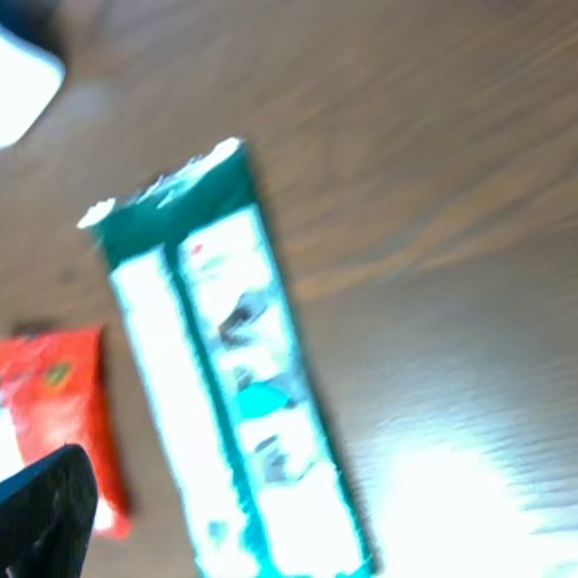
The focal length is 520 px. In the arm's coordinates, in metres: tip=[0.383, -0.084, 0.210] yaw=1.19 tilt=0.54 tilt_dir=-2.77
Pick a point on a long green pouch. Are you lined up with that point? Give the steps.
Long green pouch: pixel (272, 516)
Going straight down, the gripper lands at: (491, 332)
Error right in the image ≈ -0.141 m
Error up in the image ≈ -0.133 m
Image right, in the arm's axes = (cos(yaw), sin(yaw)) = (cos(1.19), sin(1.19)) = (0.372, 0.928)
Image up, in the arm's axes = (-sin(yaw), cos(yaw)) = (-0.928, 0.372)
Move = error right * image right + error up * image up = -0.141 * (0.372, 0.928) + (-0.133) * (-0.928, 0.372) = (0.071, -0.180) m
New position = tip + move = (0.383, -0.084) + (0.071, -0.180) = (0.454, -0.264) m
Distance to move = sqrt(0.071^2 + (-0.180)^2) = 0.193 m
Lined up (within 0.02 m)? 0.193 >= 0.02, so no
